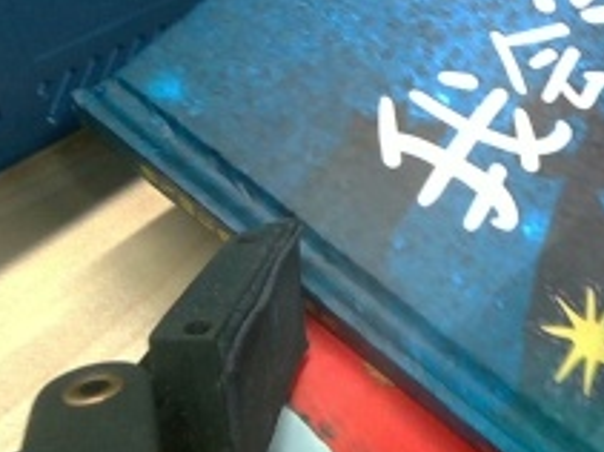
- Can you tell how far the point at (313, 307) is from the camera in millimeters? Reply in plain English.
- 99 mm, roughly.
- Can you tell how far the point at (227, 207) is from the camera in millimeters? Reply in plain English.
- 107 mm, roughly.
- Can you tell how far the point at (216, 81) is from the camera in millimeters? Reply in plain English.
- 119 mm, roughly.
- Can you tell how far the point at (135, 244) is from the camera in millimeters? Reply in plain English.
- 156 mm, roughly.
